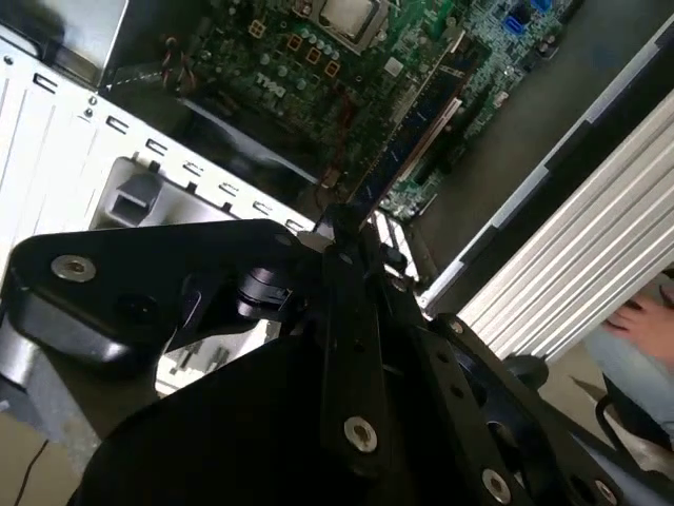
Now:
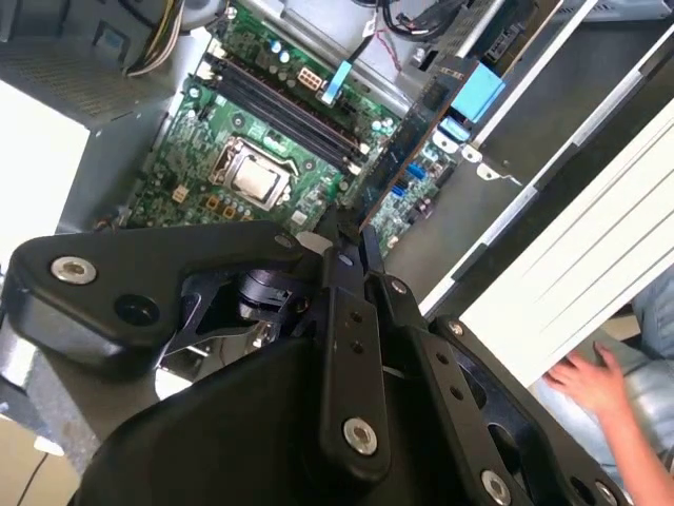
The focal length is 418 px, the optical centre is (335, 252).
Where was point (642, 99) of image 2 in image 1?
out of view
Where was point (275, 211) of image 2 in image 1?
[367, 57]
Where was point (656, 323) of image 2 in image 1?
out of view
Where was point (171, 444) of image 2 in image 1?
on the gripper
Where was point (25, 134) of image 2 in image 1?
out of view
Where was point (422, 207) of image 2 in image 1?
[543, 48]
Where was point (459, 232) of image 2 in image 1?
[622, 36]
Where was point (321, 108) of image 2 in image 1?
out of view
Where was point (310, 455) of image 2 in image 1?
on the gripper
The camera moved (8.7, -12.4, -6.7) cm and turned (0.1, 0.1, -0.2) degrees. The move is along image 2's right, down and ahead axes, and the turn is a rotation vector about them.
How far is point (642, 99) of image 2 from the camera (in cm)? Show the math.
Match in image 1: out of view, so can't triangulate
Depth by eye ≈ 22.2 cm
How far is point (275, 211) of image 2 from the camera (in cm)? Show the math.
Match in image 1: (367, 57)
Lens distortion: small
Without the rotation = (367, 57) rotated by (-0.1, -0.1, 0.2) degrees = (367, 58)
Shift in y = 58 - 211 = -153 px
Pixels from centre = 58 - 252 = -194 px
Depth = (focal length · move down - pixels from centre · move ahead) / shift = (418 · (-12.4) - (-194) · (-6.7)) / (-153) = (-5183.2 - 1299.8) / (-153) = -6483 / (-153) = 42.4 cm
